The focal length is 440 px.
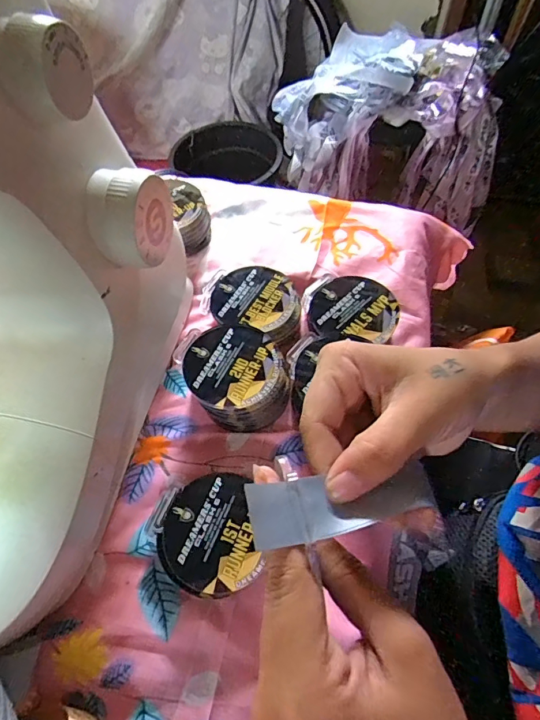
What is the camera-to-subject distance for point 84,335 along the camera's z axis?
30.7 cm

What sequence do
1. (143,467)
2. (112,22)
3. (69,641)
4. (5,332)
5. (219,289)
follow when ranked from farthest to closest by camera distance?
(112,22), (219,289), (143,467), (5,332), (69,641)

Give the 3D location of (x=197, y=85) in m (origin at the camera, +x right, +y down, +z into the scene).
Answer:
(-0.223, -0.838, 1.352)

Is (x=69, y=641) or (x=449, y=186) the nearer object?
(x=69, y=641)

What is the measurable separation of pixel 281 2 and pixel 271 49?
0.359ft

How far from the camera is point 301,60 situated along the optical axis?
1.371 m

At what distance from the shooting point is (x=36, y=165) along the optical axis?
0.823 ft

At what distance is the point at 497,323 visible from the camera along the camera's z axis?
134.7cm

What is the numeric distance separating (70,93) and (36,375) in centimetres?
17.3

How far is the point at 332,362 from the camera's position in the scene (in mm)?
219

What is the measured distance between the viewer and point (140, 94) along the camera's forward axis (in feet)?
4.576

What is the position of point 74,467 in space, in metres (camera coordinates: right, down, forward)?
(-0.122, 0.067, 0.276)

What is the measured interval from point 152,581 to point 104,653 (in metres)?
0.047

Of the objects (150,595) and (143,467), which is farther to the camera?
(143,467)

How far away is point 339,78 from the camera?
0.892 m

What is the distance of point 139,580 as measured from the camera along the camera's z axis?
0.991ft

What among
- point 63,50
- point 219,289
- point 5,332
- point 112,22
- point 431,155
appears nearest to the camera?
point 63,50

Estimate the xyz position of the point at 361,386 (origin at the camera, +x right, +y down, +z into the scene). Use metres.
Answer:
(0.045, 0.013, 0.216)

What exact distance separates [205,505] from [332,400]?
0.472 ft

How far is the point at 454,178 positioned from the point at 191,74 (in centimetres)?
87.2

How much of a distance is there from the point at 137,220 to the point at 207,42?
1.306 metres

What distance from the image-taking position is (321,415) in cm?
20.6

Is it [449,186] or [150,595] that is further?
[449,186]
